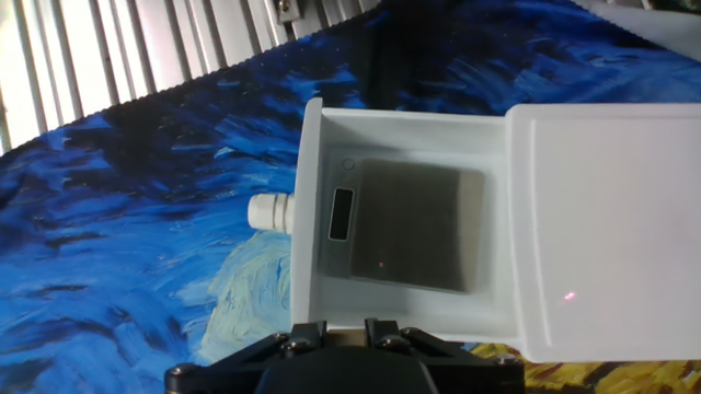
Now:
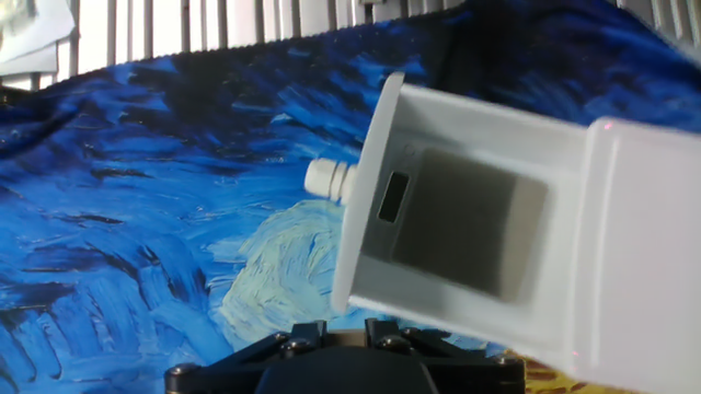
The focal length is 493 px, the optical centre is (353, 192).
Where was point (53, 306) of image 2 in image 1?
[35, 384]
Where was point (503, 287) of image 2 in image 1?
[464, 280]
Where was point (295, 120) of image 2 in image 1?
[237, 152]
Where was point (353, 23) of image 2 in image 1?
[276, 43]
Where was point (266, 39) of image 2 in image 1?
[194, 76]
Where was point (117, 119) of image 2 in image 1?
[61, 186]
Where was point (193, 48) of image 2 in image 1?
[122, 100]
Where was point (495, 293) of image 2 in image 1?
[458, 288]
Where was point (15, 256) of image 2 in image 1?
out of view
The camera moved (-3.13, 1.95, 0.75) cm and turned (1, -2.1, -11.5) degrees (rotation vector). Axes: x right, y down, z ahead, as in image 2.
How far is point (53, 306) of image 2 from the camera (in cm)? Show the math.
Same point in image 1: (35, 384)
Lens distortion: small
Without the rotation = (35, 384) rotated by (-1, 2.1, 11.5) degrees = (26, 325)
Disparity in x = 26 - 53 = -27 px
Pixels from centre = 26 - 353 = -327 px
Depth = (focal length * move right - pixels from centre * move ahead) / disparity = (493 * (-3.13) - (-327) * 0.75) / (-27) = (-1543.09 - (-245.25)) / (-27) = -1297.84 / (-27) = 48.1 cm
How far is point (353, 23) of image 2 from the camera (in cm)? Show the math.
Same point in image 1: (276, 43)
Lens distortion: small
Without the rotation = (276, 43) rotated by (-1, 2.1, 11.5) degrees = (325, 42)
Disparity in x = 325 - 353 = -28 px
Pixels from centre = 325 - 353 = -28 px
Depth = (focal length * move right - pixels from centre * move ahead) / disparity = (493 * (-3.13) - (-28) * 0.75) / (-28) = (-1543.09 - (-21)) / (-28) = -1522.09 / (-28) = 54.4 cm
